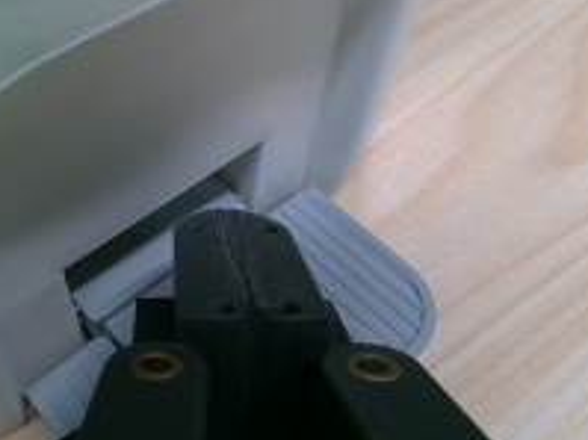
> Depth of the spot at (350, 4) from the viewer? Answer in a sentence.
I'd estimate 9.7 cm.
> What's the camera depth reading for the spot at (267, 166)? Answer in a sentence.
It's 11.8 cm away.
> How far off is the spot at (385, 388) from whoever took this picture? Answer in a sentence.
It's 6.8 cm away.
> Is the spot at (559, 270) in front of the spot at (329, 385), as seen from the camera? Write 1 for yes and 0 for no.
0
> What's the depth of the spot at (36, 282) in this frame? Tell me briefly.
Around 8.6 cm.
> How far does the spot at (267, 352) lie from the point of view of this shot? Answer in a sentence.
The camera is 7.8 cm from the spot at (267, 352).
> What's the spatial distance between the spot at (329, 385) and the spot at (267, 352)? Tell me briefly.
Around 1.1 cm, point to point.
